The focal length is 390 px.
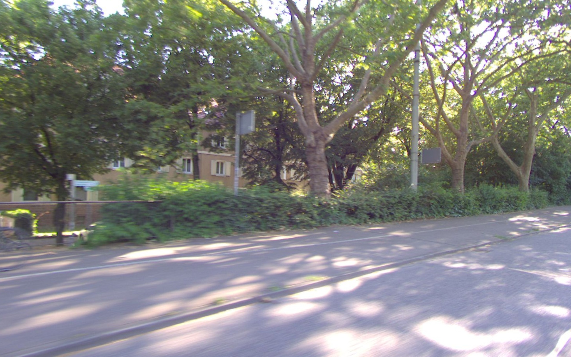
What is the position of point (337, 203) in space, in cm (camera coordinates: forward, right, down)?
(1450, 190, 90)

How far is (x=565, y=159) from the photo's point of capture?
3928 centimetres

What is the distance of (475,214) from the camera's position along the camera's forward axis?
2061 cm

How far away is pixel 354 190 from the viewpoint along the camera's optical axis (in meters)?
16.2

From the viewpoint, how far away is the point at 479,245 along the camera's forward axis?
11.4 meters

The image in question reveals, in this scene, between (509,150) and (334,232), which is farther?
(509,150)

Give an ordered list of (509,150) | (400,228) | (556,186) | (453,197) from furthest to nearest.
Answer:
(556,186), (509,150), (453,197), (400,228)

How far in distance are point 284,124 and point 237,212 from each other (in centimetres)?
2010

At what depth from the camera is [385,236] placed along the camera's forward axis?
11566 millimetres

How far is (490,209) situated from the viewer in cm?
2343

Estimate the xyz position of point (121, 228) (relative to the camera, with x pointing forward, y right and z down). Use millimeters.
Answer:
(8683, -3803, 1107)

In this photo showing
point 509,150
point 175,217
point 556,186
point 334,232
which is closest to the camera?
point 175,217

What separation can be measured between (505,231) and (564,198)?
32.9 m

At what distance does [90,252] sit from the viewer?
24.4 feet

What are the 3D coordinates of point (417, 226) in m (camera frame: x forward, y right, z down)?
(14.71, 4.86, 1.72)

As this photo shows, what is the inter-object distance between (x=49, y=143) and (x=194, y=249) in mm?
16484

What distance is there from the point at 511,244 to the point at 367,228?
13.5ft

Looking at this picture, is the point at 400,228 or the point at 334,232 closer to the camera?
the point at 334,232

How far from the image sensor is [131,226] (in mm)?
9240

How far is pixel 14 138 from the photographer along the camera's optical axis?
1522 centimetres

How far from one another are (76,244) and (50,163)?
13582mm

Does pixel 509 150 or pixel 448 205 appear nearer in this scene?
pixel 448 205

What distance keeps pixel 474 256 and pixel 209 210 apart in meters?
7.06
